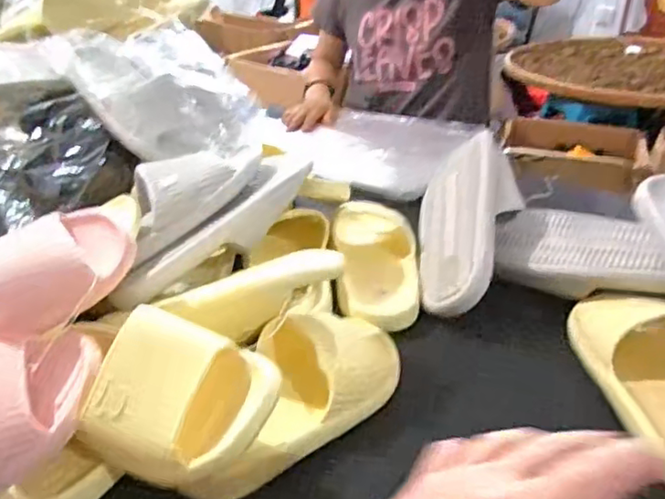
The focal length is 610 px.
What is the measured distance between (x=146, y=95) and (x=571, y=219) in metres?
0.571

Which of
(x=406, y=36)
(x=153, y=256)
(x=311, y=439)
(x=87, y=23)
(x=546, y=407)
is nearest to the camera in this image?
(x=311, y=439)

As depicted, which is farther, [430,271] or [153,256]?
[430,271]

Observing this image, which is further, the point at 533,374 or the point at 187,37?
the point at 187,37

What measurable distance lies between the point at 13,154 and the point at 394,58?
80.7 cm

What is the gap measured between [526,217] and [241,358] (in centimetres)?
47.3

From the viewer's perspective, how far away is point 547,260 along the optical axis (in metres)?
0.727

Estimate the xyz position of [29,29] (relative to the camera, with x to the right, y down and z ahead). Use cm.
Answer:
(-47.7, -34.5, 88.5)

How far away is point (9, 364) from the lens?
44.5cm

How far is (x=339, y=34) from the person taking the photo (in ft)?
4.751

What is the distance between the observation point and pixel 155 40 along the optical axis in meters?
0.947

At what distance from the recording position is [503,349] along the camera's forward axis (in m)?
0.721

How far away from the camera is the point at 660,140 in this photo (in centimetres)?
263.7

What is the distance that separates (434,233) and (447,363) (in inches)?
6.00

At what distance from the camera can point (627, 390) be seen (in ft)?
1.926

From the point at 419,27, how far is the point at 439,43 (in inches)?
2.09

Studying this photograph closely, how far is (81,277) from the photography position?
19.47 inches

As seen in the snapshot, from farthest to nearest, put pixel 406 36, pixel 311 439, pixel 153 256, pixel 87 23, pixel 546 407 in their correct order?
1. pixel 406 36
2. pixel 87 23
3. pixel 546 407
4. pixel 153 256
5. pixel 311 439

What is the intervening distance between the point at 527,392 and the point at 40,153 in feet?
2.414

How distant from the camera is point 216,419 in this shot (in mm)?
429

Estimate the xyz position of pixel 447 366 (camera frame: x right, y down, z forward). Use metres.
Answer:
(0.124, 0.131, 0.731)

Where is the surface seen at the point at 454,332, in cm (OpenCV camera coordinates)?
(13.3, 9.2, 73.3)
